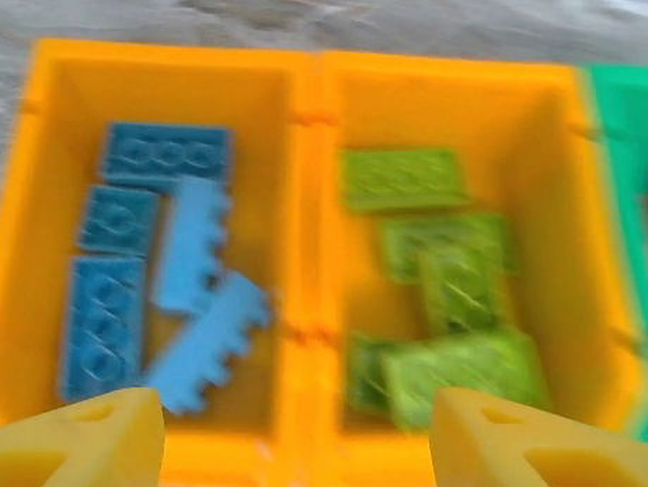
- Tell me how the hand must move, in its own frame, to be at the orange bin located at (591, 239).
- Right 11.7 cm, down 3.1 cm and forward 12.3 cm.
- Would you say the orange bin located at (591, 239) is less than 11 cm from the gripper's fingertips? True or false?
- False.
